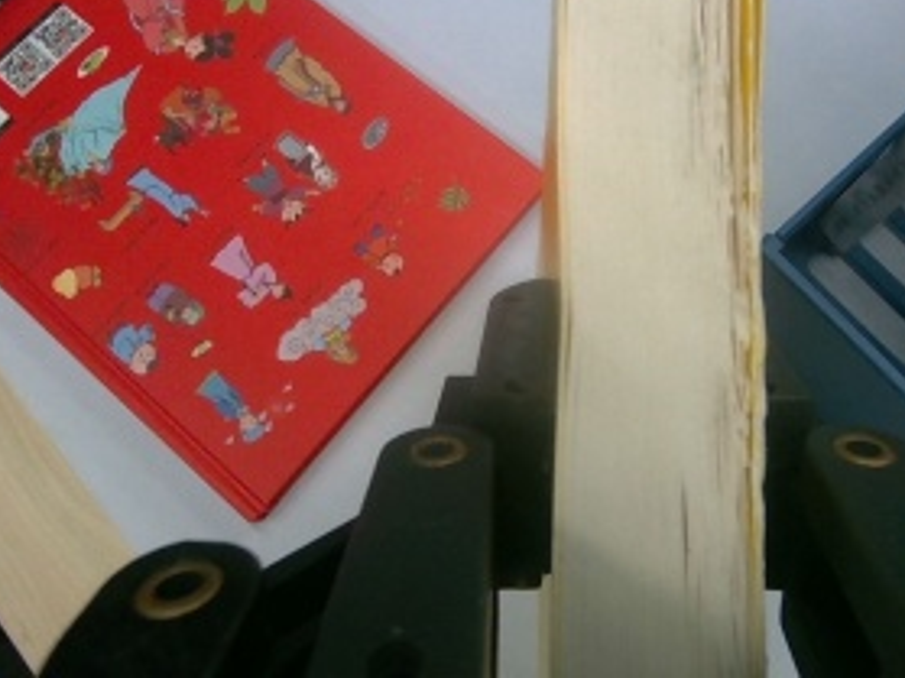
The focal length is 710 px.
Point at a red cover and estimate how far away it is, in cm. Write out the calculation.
Pixel: (231, 199)
Opposite edges: (57, 332), (336, 20)
Size in the image = sqrt((336 - 57)**2 + (332 - 20)**2) = 419 px
Real size ~ 17.1 cm
Distance = focal length * real size / size in the image = 710 * 17.1 / 419 = 29.0 cm
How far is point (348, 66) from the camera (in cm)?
29.9
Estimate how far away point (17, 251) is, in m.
0.284
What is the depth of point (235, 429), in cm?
26.6
